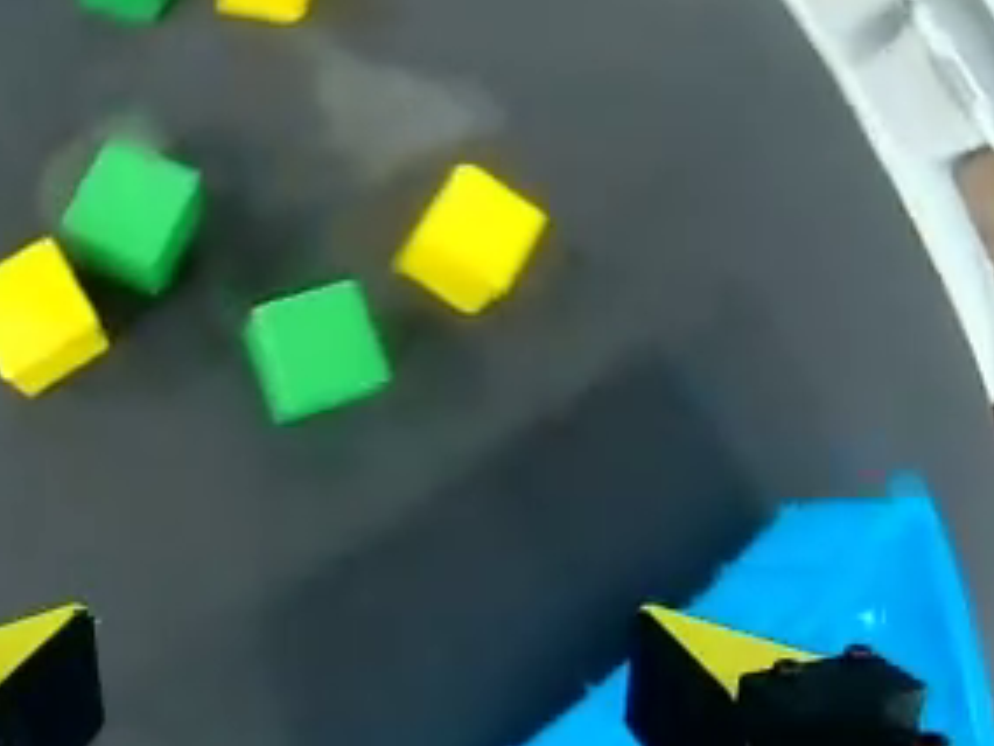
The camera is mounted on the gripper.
In the real world, how wide is the green cube seen at (316, 348), in inches?
Answer: 1.3 inches.
What's the camera depth reading for the green cube seen at (316, 348), in inches?
Answer: 7.6 inches.
Please tell me the depth of the yellow cube seen at (29, 313) as seen from the camera. Give it in inches.
Answer: 7.1 inches.
